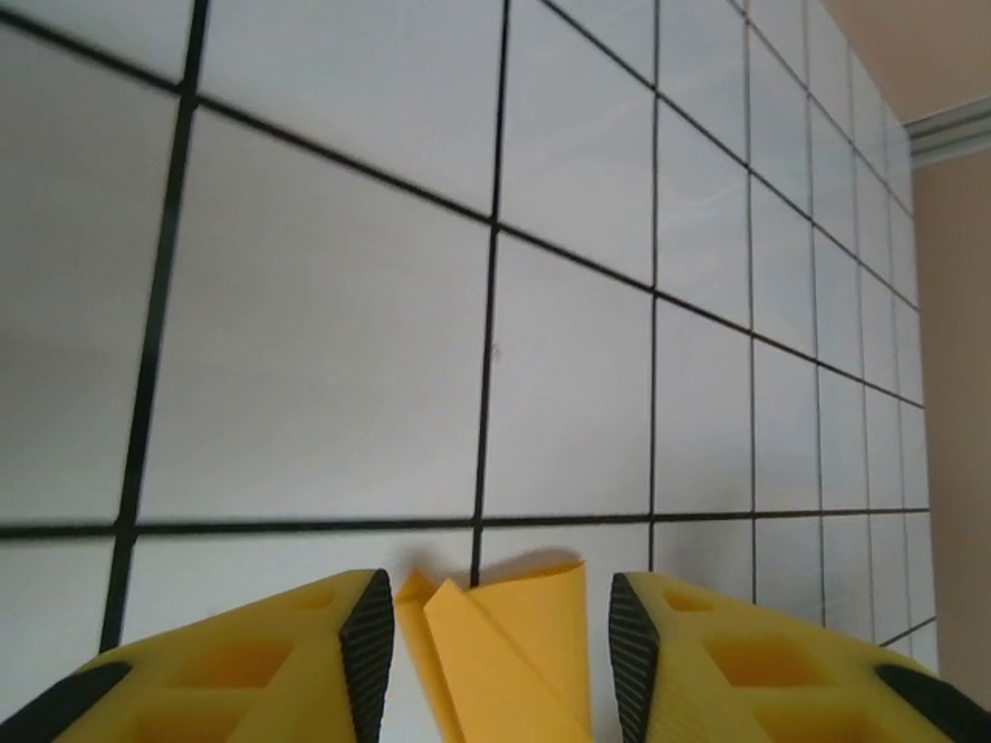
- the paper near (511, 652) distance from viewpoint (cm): 20.0
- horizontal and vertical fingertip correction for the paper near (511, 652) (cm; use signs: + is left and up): [-0.4, -9.8]
